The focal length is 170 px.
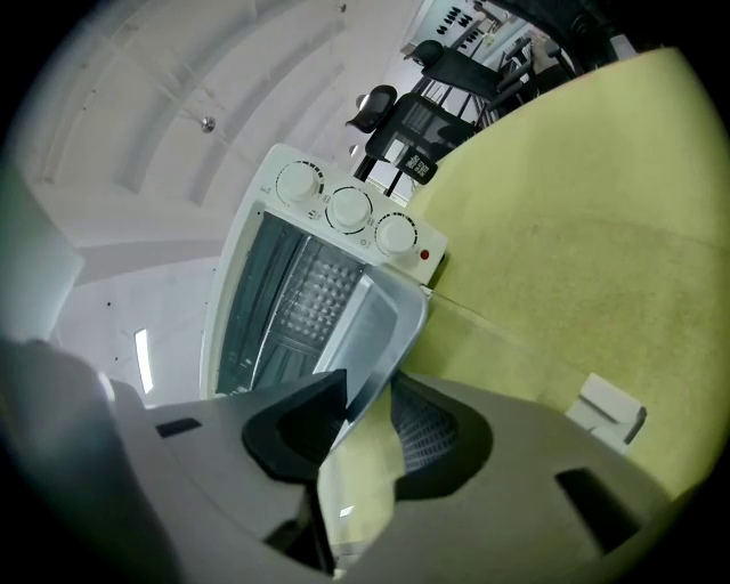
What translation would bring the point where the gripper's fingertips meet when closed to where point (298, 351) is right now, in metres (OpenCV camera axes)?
(-0.196, 0.138, 0.362)

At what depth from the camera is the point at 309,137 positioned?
146.55 inches

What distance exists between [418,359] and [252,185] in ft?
0.97

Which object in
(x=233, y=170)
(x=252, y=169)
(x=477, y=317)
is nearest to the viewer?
(x=477, y=317)

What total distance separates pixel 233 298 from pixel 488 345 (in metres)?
0.30

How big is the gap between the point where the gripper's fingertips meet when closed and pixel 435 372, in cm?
11.4

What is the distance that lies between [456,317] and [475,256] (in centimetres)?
8.2

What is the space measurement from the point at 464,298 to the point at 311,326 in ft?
1.39

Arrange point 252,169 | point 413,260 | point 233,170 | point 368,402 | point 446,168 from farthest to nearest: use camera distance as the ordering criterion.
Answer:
point 252,169 > point 233,170 > point 446,168 > point 413,260 > point 368,402

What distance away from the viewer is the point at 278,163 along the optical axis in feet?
0.53

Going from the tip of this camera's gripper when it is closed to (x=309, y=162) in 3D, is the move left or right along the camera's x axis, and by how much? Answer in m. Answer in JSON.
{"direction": "left", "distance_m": 0.059}

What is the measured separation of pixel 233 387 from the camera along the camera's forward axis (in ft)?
0.83

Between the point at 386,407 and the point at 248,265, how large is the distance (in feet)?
0.90

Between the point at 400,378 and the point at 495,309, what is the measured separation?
4.74 inches

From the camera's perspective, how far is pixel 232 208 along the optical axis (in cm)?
310.8

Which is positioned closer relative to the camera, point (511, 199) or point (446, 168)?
point (511, 199)

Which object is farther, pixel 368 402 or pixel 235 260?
pixel 235 260

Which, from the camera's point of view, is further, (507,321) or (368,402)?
(507,321)

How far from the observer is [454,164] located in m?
0.36

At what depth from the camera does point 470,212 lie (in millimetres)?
235

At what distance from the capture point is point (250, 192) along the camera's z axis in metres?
0.16

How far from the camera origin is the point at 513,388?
0.09 meters

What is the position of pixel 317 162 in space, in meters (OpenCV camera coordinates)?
(-0.057, -0.143, 0.169)

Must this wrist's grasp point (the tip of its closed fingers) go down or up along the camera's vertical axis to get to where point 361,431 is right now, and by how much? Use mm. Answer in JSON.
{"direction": "down", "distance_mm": 180}

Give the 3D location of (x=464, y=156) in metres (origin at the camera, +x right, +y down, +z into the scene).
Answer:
(0.232, -0.312, 0.321)

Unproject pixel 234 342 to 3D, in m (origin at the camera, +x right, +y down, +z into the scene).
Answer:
(-0.228, 0.096, 0.245)

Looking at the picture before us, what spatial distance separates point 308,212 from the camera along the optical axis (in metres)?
0.18
